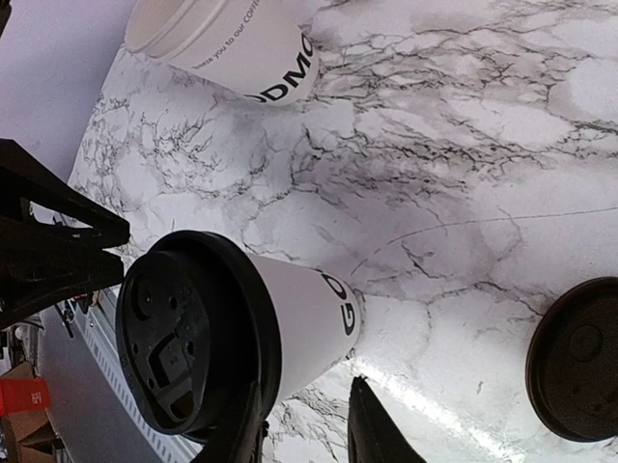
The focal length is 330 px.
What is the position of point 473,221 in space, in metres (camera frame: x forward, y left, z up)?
(0.168, -0.095, 0.004)

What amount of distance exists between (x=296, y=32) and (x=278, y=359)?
0.679 ft

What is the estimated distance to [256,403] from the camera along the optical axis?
0.085m

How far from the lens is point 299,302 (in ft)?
0.424

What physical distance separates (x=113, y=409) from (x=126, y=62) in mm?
551

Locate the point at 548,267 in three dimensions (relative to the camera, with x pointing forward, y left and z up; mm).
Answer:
(141, -130, -21)

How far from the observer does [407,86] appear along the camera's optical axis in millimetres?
198

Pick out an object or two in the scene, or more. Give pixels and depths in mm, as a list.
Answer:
- lidless white cup (221, 44): 166 mm

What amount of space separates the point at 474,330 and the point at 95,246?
203 mm

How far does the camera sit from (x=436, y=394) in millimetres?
164

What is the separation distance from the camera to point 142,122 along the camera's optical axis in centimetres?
38.7

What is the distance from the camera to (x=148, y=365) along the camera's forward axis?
11.7 centimetres

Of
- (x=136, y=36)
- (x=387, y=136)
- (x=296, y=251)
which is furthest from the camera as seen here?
(x=296, y=251)

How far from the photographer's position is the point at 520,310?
5.77 inches

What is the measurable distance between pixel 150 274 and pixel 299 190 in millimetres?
137

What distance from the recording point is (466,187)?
6.76 inches

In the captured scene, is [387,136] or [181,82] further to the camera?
[181,82]

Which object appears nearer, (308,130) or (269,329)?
(269,329)
